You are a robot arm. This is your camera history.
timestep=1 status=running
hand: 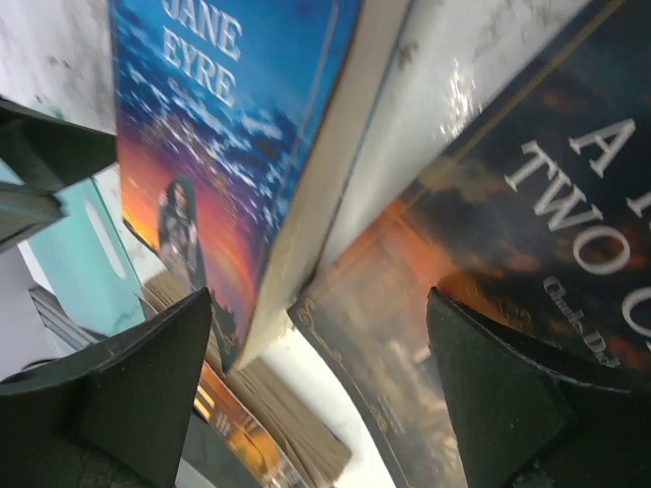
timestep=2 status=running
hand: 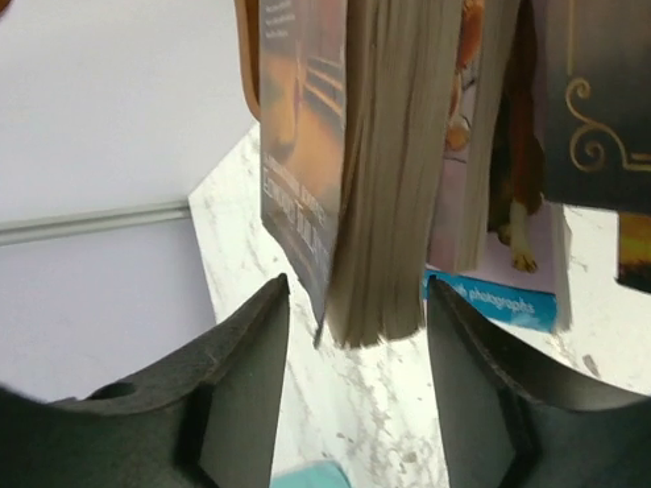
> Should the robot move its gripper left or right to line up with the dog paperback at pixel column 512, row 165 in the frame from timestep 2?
right
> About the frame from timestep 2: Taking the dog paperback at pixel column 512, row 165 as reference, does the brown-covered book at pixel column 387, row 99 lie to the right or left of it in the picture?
left
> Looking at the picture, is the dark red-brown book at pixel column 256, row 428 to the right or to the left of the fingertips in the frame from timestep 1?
left
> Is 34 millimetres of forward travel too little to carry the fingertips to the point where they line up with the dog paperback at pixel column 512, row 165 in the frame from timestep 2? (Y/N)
N
